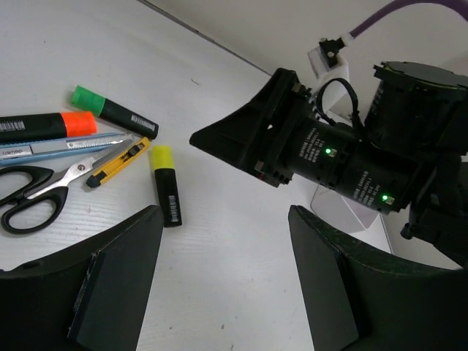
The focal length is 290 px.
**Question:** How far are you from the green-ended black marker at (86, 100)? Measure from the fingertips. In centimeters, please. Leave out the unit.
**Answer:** 26.1

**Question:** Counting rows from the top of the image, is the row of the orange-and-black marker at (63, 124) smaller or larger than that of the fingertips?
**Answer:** smaller

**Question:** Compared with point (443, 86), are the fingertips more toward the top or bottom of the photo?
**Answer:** bottom

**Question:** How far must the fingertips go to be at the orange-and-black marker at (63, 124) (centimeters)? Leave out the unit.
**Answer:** 23.8

